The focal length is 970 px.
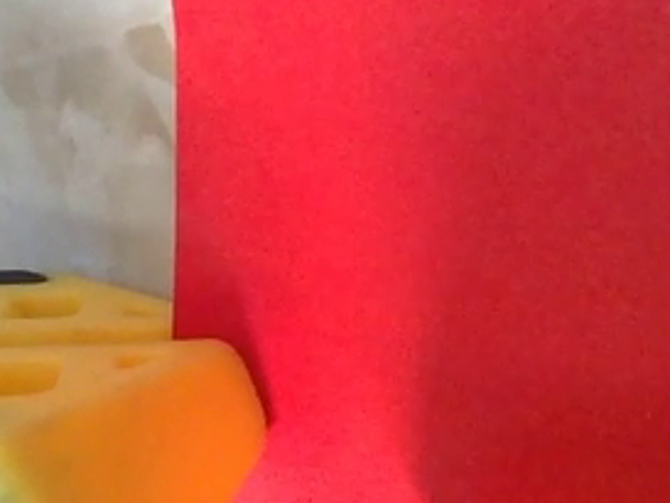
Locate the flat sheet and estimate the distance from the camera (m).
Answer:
(575,96), 0.088 m

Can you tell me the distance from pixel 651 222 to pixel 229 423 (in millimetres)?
59

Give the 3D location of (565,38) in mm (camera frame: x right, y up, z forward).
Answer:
(21, 20, 87)

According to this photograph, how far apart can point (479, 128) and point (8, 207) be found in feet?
0.336

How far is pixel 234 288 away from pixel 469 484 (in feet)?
0.130

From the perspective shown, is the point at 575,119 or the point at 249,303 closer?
the point at 575,119

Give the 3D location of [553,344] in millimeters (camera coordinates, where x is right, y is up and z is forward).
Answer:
(22, -9, 98)

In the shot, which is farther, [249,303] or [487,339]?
[249,303]

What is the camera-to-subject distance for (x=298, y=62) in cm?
11.1

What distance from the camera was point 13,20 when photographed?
0.498 ft

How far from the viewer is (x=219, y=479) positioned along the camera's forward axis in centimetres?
11.7

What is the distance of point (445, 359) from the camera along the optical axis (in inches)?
4.25

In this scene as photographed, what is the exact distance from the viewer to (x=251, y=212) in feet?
0.403

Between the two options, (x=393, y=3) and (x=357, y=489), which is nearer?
(x=393, y=3)

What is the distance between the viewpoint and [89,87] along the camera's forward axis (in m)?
0.143

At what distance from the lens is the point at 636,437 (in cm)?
9.5

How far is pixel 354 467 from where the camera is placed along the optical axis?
0.122m
